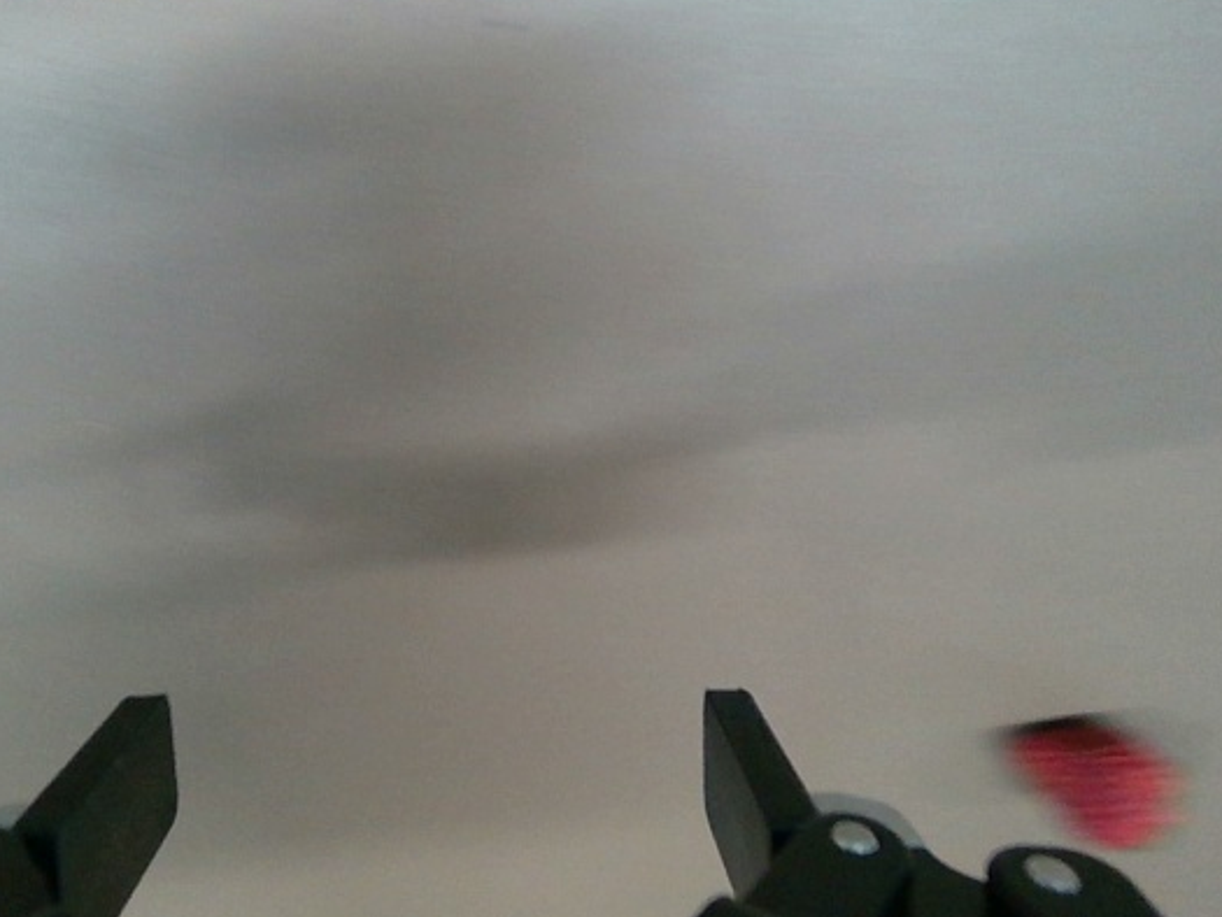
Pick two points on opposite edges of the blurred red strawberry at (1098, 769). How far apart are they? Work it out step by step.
Actual size ≈ 3.0 cm
Opposite edges: (1057, 811), (1132, 736)
Size in the image = √((1132 − 1057)² + (811 − 736)²) = 106 px
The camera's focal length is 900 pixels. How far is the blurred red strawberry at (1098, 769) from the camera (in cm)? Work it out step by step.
Depth = focal length × actual size ÷ size in the image = 900 × 3.0 ÷ 106 = 25.5 cm
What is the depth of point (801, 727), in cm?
27.4
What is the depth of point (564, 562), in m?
0.260
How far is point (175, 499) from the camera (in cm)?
26.7
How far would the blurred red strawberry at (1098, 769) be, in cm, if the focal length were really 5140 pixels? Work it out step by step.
Depth = focal length × actual size ÷ size in the image = 5140 × 3.0 ÷ 106 = 145.5 cm
